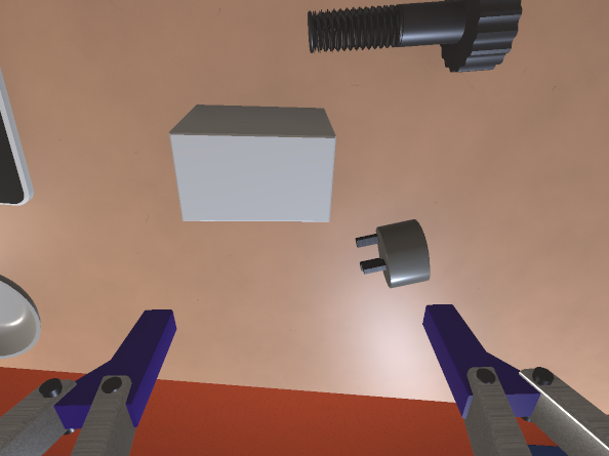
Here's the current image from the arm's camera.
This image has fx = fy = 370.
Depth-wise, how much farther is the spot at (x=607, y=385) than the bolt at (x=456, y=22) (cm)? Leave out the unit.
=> 20.9
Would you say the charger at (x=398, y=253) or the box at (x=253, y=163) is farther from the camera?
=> charger
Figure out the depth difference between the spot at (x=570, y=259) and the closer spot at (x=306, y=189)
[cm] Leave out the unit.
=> 11.1
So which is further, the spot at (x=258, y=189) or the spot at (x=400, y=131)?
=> spot at (x=400, y=131)
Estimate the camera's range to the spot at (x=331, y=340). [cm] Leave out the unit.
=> 32.9
